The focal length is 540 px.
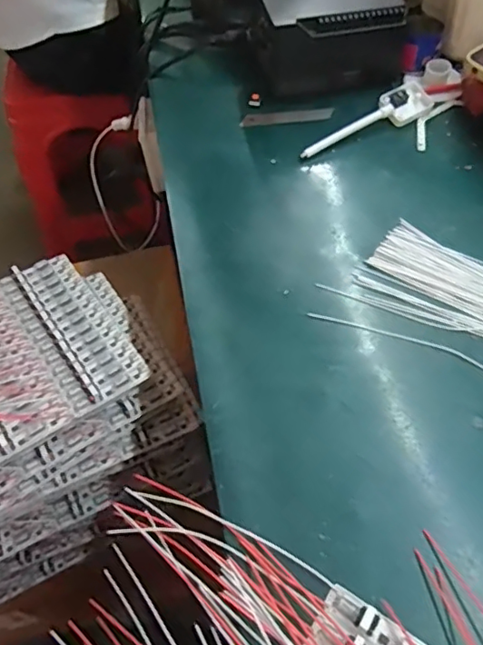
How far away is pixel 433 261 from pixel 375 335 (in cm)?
8.9

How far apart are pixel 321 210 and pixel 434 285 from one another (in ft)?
0.399

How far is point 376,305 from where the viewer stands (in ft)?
1.363

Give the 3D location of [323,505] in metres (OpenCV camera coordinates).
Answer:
(0.050, 0.110, 0.334)

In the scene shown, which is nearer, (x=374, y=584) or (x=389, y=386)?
(x=374, y=584)

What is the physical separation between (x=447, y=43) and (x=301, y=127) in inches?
7.24

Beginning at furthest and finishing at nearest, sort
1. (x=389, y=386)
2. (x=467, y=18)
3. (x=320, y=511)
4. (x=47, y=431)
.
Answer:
1. (x=467, y=18)
2. (x=47, y=431)
3. (x=389, y=386)
4. (x=320, y=511)

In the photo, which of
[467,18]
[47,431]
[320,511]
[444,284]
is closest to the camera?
[320,511]

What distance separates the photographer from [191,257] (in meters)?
0.442

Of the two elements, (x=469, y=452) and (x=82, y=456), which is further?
(x=82, y=456)

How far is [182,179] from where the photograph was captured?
49.7 centimetres

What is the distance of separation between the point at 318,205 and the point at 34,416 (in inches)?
11.90

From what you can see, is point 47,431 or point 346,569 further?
point 47,431

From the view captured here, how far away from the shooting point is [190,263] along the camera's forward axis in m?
0.437

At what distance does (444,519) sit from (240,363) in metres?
0.164

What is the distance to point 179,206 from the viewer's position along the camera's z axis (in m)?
0.476

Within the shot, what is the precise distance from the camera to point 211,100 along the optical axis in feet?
1.788

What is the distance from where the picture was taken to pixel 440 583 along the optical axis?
306 millimetres

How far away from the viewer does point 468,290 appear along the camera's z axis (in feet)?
1.358

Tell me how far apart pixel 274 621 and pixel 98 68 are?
1.020 m

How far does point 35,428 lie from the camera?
46.2 cm

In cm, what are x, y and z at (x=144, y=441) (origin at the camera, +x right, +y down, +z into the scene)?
(-8.8, 10.8, 51.1)

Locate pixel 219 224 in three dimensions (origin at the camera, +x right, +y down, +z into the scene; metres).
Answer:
(-0.019, -0.086, 0.471)
